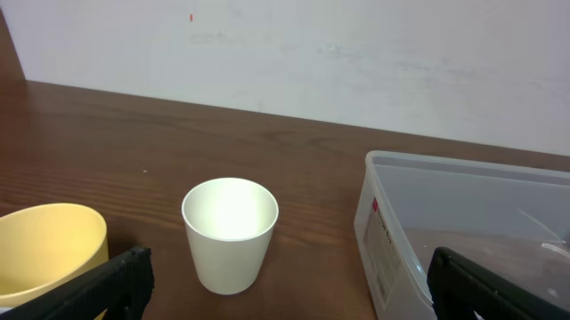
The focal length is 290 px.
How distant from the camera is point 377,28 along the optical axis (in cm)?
49.9

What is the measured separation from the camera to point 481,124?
0.587 metres

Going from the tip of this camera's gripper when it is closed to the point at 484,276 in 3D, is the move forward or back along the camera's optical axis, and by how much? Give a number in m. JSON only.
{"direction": "back", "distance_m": 0.023}

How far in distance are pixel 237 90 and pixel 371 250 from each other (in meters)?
0.414

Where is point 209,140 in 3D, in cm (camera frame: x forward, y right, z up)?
(48.3, -12.9, 3.3)

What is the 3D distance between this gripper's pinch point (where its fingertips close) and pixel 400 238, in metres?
0.139

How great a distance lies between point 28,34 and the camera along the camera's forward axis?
54.6cm

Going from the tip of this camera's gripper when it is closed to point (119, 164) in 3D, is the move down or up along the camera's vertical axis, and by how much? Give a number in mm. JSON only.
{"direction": "up", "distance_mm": 28}

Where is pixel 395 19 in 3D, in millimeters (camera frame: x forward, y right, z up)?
(491, 186, 242)

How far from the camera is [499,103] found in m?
0.563

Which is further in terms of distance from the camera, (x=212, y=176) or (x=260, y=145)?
(x=260, y=145)

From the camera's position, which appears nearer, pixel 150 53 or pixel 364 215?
pixel 364 215

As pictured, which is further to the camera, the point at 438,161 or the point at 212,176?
the point at 212,176

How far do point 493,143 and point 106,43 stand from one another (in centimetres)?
80.8

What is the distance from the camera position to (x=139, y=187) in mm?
362

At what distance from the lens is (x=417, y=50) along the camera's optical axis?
517 millimetres

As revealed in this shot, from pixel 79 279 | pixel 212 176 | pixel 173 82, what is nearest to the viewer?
pixel 79 279

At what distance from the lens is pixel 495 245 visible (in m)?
0.360

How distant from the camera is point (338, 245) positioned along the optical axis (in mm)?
326

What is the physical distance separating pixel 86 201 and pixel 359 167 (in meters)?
0.380

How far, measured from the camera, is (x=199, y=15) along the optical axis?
1.635ft

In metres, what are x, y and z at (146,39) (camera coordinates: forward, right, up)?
(0.534, -0.262, 0.226)

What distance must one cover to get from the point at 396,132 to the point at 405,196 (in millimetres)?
304

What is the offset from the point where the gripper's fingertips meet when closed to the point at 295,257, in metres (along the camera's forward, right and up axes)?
(0.209, 0.009, -0.068)

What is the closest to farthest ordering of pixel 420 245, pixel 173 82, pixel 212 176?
1. pixel 420 245
2. pixel 212 176
3. pixel 173 82

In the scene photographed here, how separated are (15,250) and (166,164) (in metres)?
0.214

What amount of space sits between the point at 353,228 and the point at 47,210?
297 millimetres
